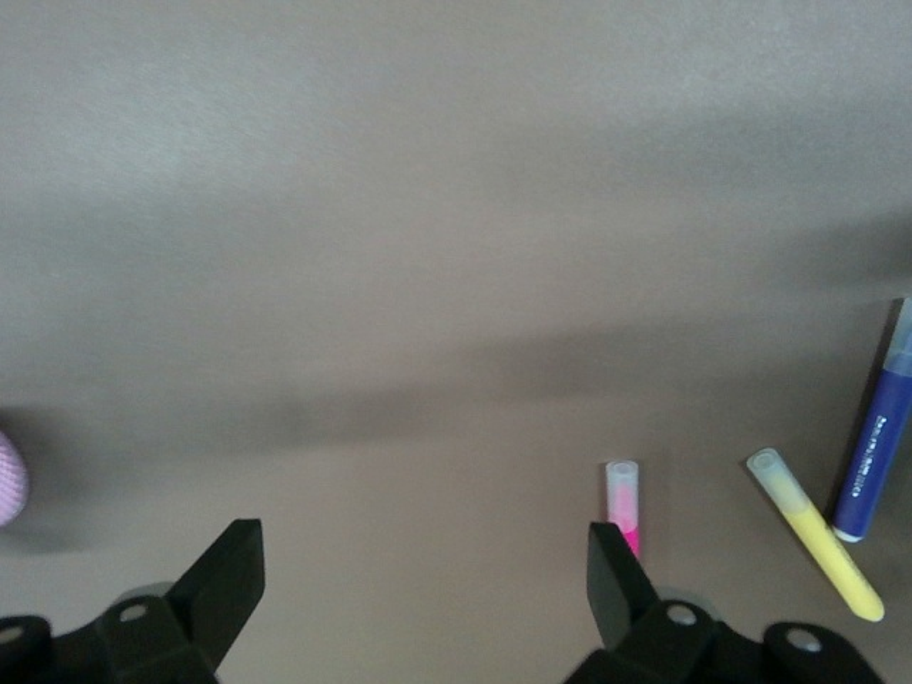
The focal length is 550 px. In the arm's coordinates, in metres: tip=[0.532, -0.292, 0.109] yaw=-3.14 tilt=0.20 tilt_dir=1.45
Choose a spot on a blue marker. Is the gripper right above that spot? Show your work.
Blue marker: at (891, 402)
Spot straight below the gripper: (445, 404)
Gap right in the picture ≈ 0.213 m
Gap up in the picture ≈ 0.004 m
Picture right, in the arm's axes = (cos(yaw), sin(yaw)) = (cos(-3.14), sin(-3.14)) = (-1.000, -0.002)
Picture up, in the arm's axes = (-sin(yaw), cos(yaw)) = (0.002, -1.000)
Move = gap right × picture right + gap up × picture up = 0.213 × (-1.000, -0.002) + 0.004 × (0.002, -1.000) = (-0.213, -0.004) m
Target = tip + move = (0.532, -0.292) + (-0.213, -0.004) = (0.319, -0.296) m
Length of the move = √((-0.213)² + (-0.004)²) = 0.213 m
Lined up (within 0.02 m)? 0.213 ≥ 0.02, so no
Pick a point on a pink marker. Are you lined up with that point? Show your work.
Pink marker: at (622, 473)
Spot straight below the gripper: (445, 404)
Gap right in the picture ≈ 0.091 m
Gap up in the picture ≈ -0.038 m
Picture right, in the arm's axes = (cos(yaw), sin(yaw)) = (cos(-3.14), sin(-3.14)) = (-1.000, -0.002)
Picture up, in the arm's axes = (-sin(yaw), cos(yaw)) = (0.002, -1.000)
Move = gap right × picture right + gap up × picture up = 0.091 × (-1.000, -0.002) + (-0.038) × (0.002, -1.000) = (-0.091, 0.038) m
Target = tip + move = (0.532, -0.292) + (-0.091, 0.038) = (0.441, -0.254) m
Length of the move = √((-0.091)² + 0.038²) = 0.099 m
Lined up (within 0.02 m)? 0.099 ≥ 0.02, so no
